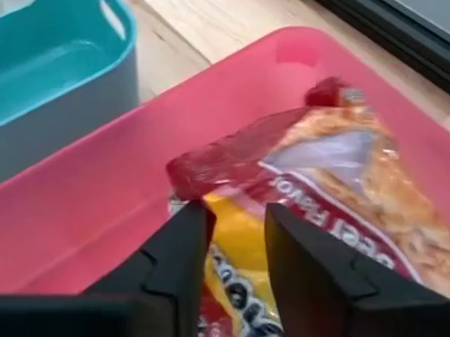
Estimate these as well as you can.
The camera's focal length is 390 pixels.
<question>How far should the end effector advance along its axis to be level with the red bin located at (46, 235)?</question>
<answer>6.1cm from the fingertips.</answer>
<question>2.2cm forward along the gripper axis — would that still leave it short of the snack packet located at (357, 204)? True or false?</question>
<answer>False</answer>
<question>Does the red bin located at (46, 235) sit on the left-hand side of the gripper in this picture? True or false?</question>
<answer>True</answer>
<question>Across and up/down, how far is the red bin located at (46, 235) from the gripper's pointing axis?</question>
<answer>The gripper should go 8.4cm left and 4.5cm down.</answer>
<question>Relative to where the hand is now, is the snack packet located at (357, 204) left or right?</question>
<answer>The answer is right.</answer>
